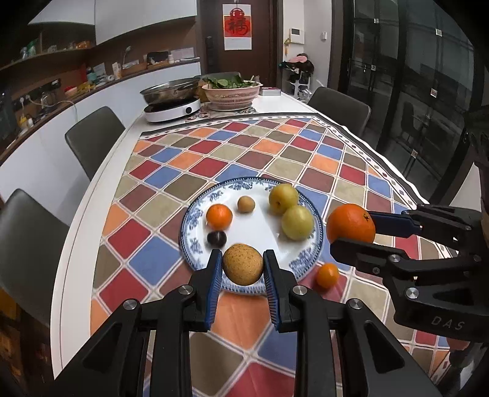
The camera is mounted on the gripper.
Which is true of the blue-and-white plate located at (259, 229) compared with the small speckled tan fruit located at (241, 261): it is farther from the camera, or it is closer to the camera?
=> farther
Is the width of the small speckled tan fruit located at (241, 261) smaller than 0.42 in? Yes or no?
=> no
